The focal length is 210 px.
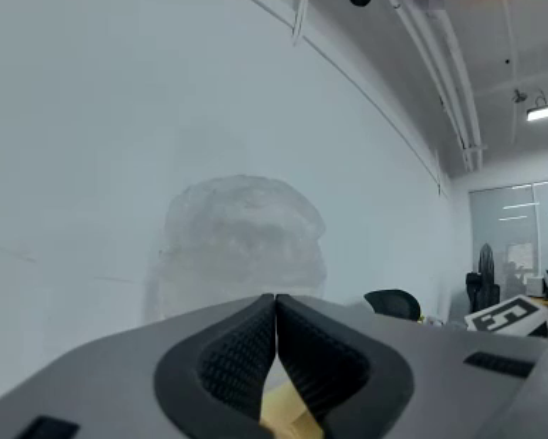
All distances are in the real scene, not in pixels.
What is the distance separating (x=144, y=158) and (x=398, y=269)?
1254mm

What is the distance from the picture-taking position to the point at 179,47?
0.401 m

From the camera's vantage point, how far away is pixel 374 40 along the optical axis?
125.0cm

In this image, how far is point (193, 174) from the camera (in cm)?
43.1

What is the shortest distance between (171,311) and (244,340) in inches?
8.68

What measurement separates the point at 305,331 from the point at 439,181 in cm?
281.6

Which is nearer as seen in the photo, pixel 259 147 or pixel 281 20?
pixel 259 147

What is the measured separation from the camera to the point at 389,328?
0.245ft

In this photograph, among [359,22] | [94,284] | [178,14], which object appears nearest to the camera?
[94,284]

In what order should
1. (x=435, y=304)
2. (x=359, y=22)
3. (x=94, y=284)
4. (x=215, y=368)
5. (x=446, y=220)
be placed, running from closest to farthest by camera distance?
(x=215, y=368) → (x=94, y=284) → (x=359, y=22) → (x=435, y=304) → (x=446, y=220)

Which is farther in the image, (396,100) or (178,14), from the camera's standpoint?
(396,100)

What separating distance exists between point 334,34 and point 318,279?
1244mm

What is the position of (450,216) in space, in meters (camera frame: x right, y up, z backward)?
(2.454, -0.026, -2.508)

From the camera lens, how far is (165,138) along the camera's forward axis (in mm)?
392

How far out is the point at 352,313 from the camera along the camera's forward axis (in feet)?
0.297

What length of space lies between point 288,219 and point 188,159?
0.279 m

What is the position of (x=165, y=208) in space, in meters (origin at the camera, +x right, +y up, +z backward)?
(-0.209, 0.019, -0.386)

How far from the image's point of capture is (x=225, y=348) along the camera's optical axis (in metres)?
0.073

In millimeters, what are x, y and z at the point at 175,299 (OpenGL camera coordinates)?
(-122, -102, -251)

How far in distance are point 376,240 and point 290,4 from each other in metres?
1.151

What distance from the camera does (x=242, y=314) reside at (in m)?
0.090

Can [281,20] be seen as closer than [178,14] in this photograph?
No

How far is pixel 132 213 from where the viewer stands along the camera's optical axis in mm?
348
